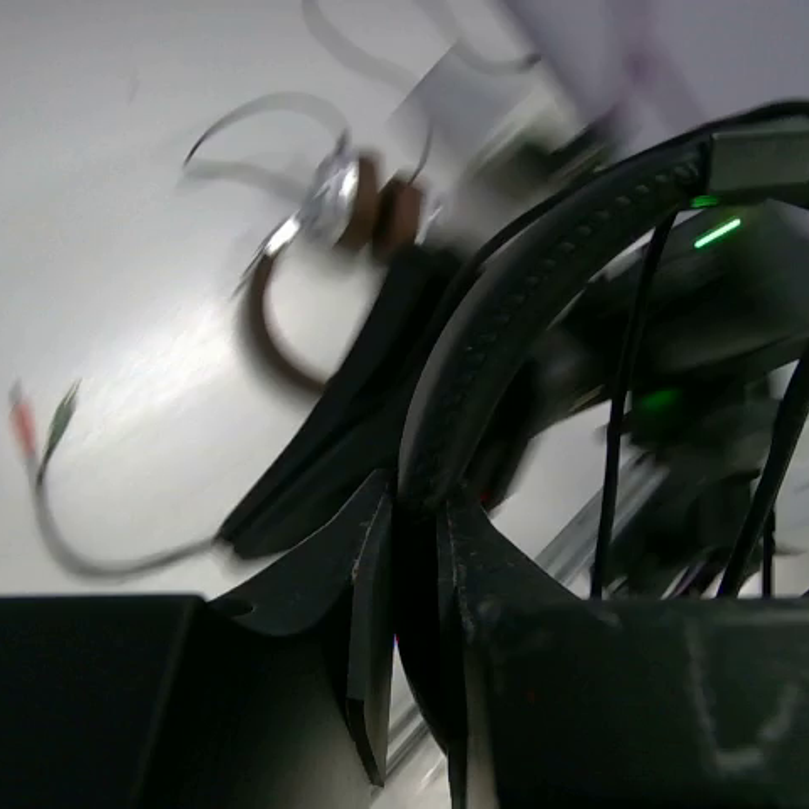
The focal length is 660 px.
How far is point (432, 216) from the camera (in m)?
0.556
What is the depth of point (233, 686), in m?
0.043
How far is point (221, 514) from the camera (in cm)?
46.6
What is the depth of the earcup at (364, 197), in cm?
53.6
